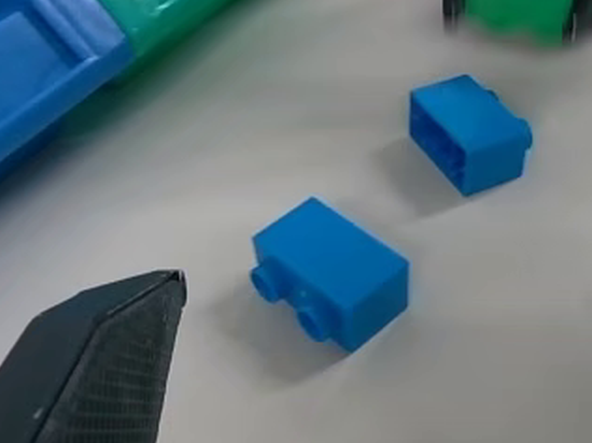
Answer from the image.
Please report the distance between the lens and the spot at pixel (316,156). 22 cm
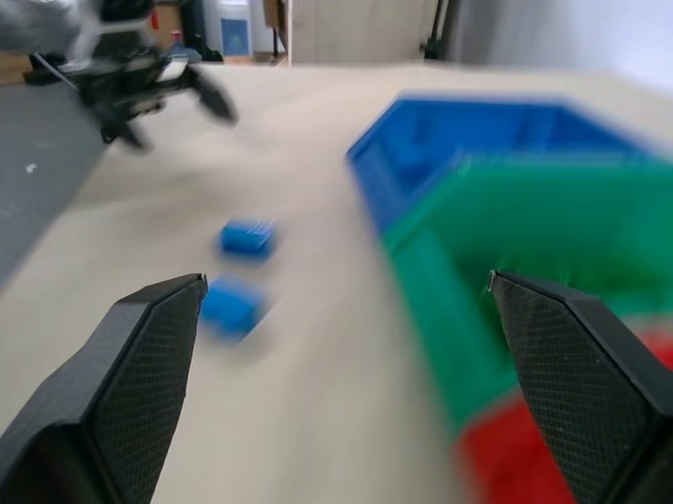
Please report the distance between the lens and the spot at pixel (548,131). 35 cm
